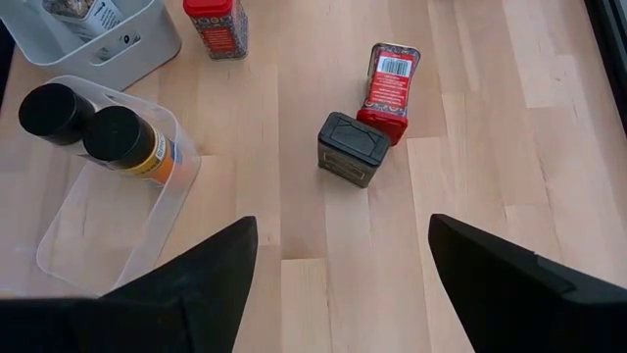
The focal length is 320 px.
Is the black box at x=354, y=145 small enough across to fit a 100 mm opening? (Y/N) Y
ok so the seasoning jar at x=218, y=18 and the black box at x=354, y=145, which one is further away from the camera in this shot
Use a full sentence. Ranking the seasoning jar at x=218, y=18 and the black box at x=354, y=145 by depth, the farther comes out as the seasoning jar.
